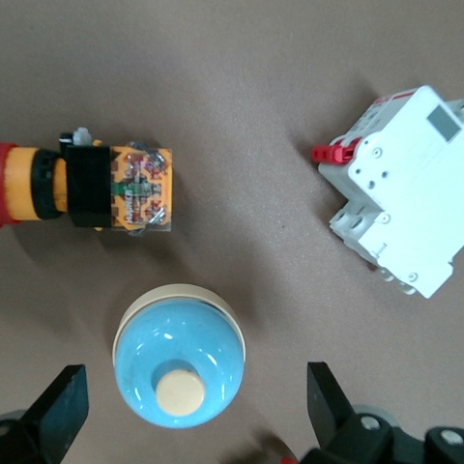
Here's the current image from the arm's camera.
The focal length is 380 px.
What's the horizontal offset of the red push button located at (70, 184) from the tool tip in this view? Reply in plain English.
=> The lateral shift required before the jaws line up with the red push button located at (70, 184) is 1.8 inches left.
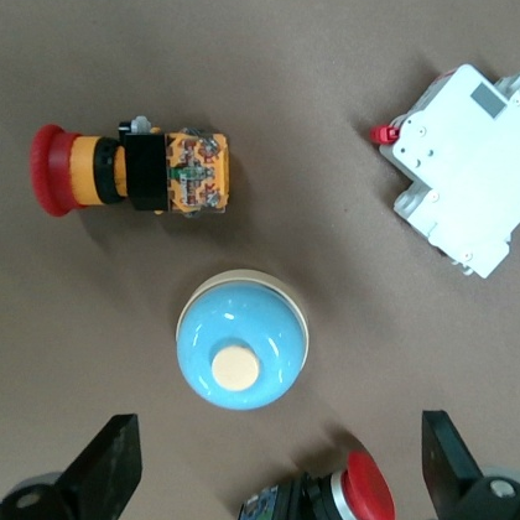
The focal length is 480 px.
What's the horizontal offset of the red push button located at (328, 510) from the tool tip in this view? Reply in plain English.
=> The lateral shift required before the jaws line up with the red push button located at (328, 510) is 0.8 inches right.
